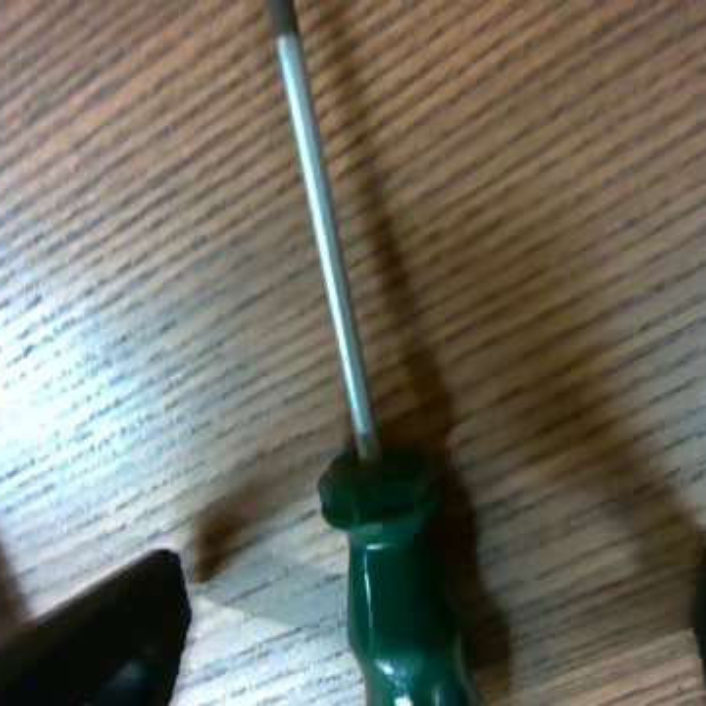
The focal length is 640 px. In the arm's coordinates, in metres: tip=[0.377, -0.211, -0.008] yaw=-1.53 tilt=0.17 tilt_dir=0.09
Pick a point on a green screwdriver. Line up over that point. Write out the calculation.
Green screwdriver: pixel (381, 481)
Going straight down, the gripper lands at: (437, 584)
Gap right in the image ~ -0.008 m
Gap up in the image ~ 0.020 m
Image right, in the arm's axes = (cos(yaw), sin(yaw)) = (cos(-1.53), sin(-1.53)) = (0.041, -0.999)
Image up, in the arm's axes = (-sin(yaw), cos(yaw)) = (0.999, 0.041)
Move = gap right * image right + gap up * image up = -0.008 * (0.041, -0.999) + 0.020 * (0.999, 0.041) = (0.020, 0.009) m
Target = tip + move = (0.377, -0.211) + (0.020, 0.009) = (0.397, -0.202) m
Distance to move = sqrt(0.020**2 + 0.009**2) = 0.022 m
Already lined up (within 0.02 m)? 0.022 >= 0.02, so no
